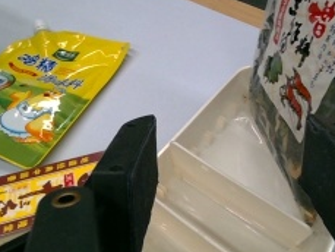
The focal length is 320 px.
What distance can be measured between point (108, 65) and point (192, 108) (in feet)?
0.409

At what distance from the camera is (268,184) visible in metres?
0.303

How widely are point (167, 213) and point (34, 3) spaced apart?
17.19 inches

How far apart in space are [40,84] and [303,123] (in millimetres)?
304

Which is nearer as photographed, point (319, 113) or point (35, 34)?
point (319, 113)

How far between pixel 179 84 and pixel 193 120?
0.113 metres

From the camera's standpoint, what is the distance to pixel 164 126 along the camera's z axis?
14.12 inches

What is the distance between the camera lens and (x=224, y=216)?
28.8cm

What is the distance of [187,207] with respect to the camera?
11.67 inches

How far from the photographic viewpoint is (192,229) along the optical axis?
0.229 metres

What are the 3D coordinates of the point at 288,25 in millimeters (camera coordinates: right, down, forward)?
(93, -77, 232)

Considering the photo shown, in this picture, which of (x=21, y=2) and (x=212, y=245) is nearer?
(x=212, y=245)

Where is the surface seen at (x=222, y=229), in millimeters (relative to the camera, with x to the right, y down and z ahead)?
(50, 92, 282)

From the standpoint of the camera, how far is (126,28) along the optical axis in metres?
0.472

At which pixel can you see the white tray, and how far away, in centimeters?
(237, 232), 27.9 centimeters

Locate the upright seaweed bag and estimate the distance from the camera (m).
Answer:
(332, 34), 0.183 m

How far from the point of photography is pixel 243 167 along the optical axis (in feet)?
1.038

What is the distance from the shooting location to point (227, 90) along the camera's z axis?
1.077 ft
